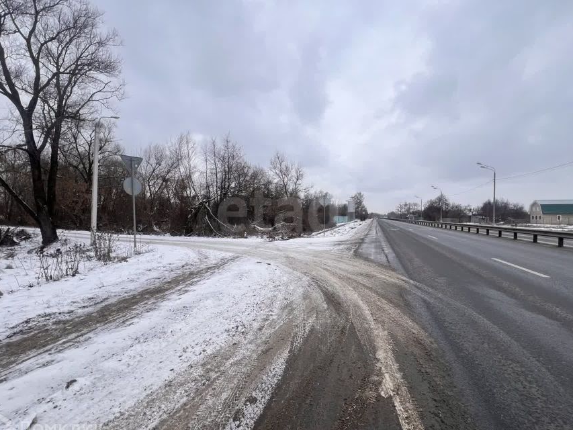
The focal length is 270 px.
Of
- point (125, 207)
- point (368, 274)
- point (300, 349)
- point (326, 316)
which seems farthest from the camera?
point (125, 207)

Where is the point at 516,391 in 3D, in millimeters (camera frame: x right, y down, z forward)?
(2013, 1546, 2370)

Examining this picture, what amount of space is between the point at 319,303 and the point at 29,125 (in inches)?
670

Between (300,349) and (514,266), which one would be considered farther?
(514,266)

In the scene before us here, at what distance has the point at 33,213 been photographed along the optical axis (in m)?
14.5

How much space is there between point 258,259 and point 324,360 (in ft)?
22.2

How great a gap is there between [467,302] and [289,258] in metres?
6.10

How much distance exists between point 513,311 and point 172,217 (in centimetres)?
2465

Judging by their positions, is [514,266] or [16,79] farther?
[16,79]

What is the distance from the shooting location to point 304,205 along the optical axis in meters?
41.3

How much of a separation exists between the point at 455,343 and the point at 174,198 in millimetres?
26409

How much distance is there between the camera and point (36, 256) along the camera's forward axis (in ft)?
37.6

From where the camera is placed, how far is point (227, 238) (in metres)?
21.2

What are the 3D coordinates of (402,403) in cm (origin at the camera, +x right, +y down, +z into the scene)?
(95, 155, 223)

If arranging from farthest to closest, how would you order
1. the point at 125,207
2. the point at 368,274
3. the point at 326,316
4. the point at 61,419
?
the point at 125,207 > the point at 368,274 > the point at 326,316 > the point at 61,419

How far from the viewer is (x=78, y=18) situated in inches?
540

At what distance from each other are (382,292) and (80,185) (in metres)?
32.8

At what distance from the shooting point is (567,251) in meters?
12.0

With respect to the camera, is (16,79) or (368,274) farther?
(16,79)

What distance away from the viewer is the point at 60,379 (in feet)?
8.50

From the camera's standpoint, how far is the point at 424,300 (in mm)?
4972

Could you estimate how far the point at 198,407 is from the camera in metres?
2.21

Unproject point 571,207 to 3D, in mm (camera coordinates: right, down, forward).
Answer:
(76898, -1899, 72793)
